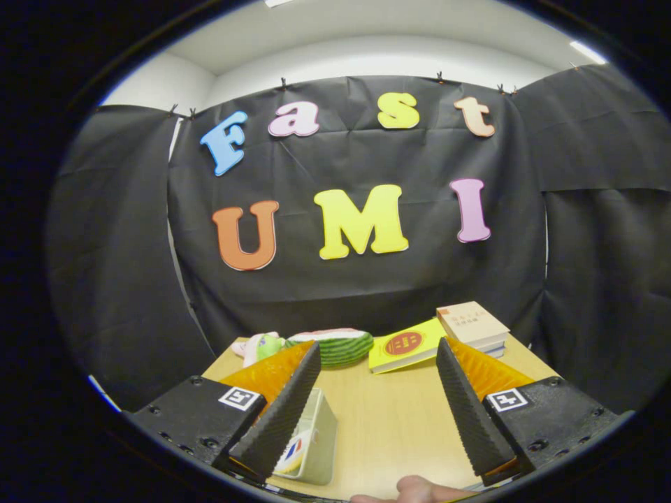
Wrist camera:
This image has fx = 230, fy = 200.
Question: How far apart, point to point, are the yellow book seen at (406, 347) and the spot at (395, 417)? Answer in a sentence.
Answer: The yellow book seen at (406, 347) and the spot at (395, 417) are 0.278 metres apart.

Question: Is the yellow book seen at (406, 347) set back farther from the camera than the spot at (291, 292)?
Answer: no

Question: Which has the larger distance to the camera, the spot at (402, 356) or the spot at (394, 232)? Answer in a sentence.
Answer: Between the spot at (402, 356) and the spot at (394, 232), the one lying at greater depth is the spot at (394, 232).

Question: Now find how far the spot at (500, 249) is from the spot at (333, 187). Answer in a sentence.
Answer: The distance of the spot at (333, 187) from the spot at (500, 249) is about 0.776 metres.

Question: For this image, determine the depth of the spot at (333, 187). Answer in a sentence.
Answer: The camera sees the spot at (333, 187) at a depth of 0.848 metres.

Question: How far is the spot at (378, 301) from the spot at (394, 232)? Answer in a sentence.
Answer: Taking depth into account, the spot at (378, 301) and the spot at (394, 232) are 0.319 metres apart.

